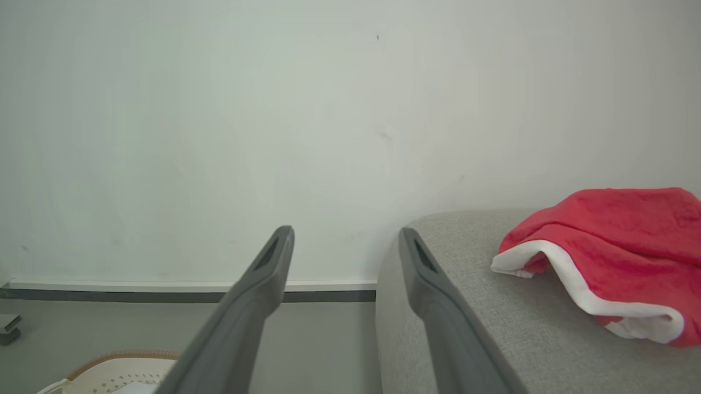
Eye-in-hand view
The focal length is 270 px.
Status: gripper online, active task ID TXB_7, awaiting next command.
farther from camera: the red white-trimmed garment near x=614, y=235 or pixel x=420, y=47?
Answer: Looks like pixel x=420, y=47.
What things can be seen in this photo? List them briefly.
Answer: Red and white cloth, grey upholstered furniture, pale wall, grey floor, part of a basket, gripper fingers
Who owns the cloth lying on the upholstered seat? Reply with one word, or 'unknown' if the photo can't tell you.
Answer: Unknown
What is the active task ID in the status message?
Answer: TXB_7
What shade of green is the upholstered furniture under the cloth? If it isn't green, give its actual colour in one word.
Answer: Grey
